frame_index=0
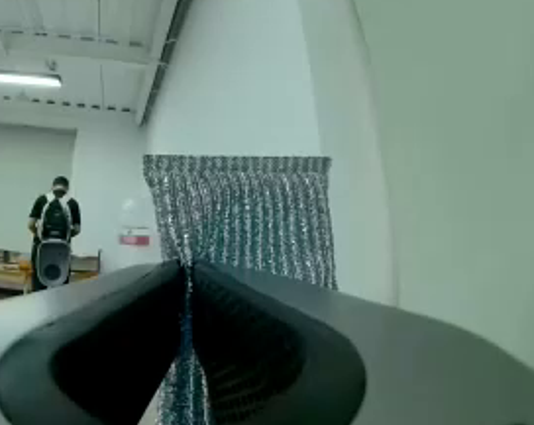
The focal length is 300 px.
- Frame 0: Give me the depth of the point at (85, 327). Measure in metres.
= 0.07
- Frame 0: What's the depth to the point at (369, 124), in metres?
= 0.66
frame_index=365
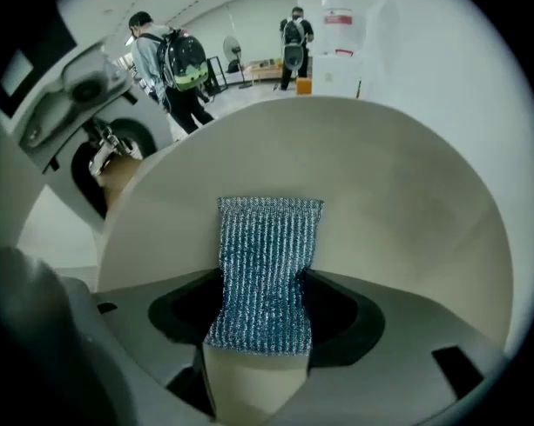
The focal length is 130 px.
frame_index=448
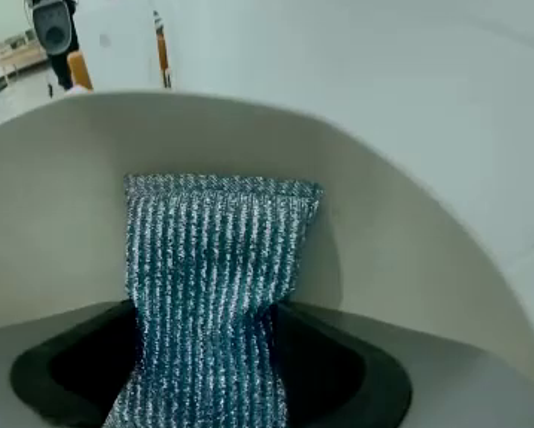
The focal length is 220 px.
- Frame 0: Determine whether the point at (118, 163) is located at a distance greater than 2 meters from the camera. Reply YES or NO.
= YES
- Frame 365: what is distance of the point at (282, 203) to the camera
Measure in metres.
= 0.10
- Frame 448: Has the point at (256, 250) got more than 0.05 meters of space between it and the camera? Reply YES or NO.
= YES
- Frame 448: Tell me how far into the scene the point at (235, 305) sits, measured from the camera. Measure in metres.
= 0.10
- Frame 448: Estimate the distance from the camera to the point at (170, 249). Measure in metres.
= 0.09
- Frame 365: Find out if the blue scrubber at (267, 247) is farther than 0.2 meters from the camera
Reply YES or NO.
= NO
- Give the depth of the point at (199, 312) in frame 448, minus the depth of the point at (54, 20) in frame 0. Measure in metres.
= -1.62
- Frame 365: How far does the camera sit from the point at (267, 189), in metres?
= 0.11
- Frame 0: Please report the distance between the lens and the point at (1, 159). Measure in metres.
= 3.08
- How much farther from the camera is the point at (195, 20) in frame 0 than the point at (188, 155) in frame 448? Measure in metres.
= 1.46
